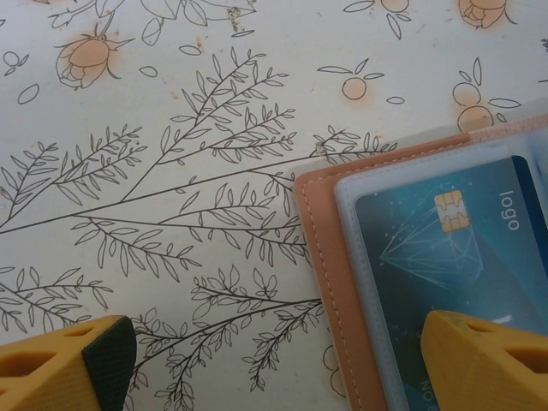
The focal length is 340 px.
Q1. Identify whether the end effector should move up or down in the wrist image to point at the teal-blue credit card.
A1. Up in the wrist-cam view.

Q2. Is the robot's tool lined up with the card holder located at 314,187, allowing 1.9 cm of error?
A2. no

Q3. How far left or right of the fingertips is the teal-blue credit card?
A3. Looks like 5 cm to the right.

Q4. From the tips of the fingers, how far forward along the approach axis is the card holder located at 314,187?
A4. Roughly 3 cm.

